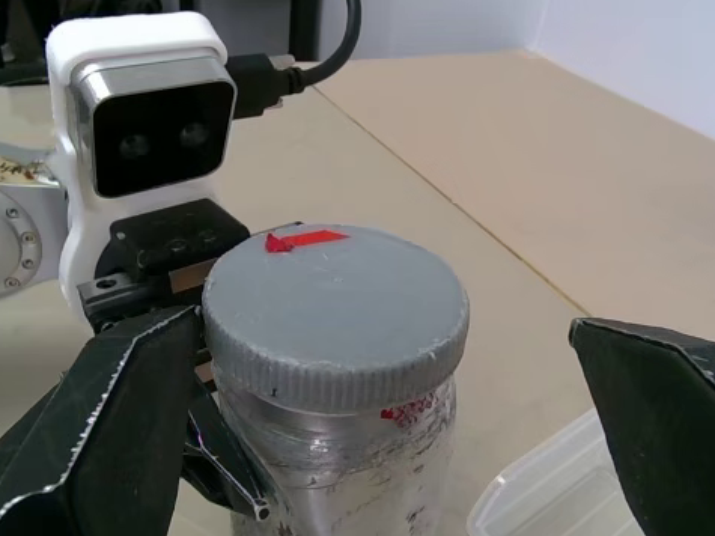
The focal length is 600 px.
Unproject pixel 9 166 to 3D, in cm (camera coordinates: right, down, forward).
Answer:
(-14.0, -4.1, 23.7)

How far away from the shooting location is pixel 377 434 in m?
0.11

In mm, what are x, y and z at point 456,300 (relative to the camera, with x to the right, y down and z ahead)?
(19, 6, 112)

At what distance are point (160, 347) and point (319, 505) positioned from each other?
5.3cm

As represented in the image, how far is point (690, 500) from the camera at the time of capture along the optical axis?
0.237 ft

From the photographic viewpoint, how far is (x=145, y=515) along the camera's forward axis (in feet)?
0.23

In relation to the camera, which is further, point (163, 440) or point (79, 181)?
point (79, 181)

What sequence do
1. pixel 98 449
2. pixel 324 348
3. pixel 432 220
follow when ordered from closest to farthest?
pixel 98 449 < pixel 324 348 < pixel 432 220

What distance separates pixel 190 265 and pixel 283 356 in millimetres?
96

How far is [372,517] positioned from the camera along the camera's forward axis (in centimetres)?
12.1

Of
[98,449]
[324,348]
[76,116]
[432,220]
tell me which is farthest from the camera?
[432,220]

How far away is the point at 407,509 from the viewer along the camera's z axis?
125mm

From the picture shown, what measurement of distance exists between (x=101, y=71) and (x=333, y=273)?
0.09 metres

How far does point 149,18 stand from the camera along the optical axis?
16.6 cm

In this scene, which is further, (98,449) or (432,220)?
(432,220)

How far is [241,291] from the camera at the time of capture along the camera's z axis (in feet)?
0.36

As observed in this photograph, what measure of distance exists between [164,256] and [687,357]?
0.470 feet

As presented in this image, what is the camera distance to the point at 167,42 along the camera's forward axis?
162 millimetres

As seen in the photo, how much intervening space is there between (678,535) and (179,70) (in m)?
0.15

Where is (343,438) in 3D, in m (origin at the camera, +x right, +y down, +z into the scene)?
(-0.002, 0.030, 0.105)

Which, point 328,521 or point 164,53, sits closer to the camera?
point 328,521

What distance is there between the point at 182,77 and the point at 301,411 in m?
0.10

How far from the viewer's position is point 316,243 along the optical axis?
5.12 inches
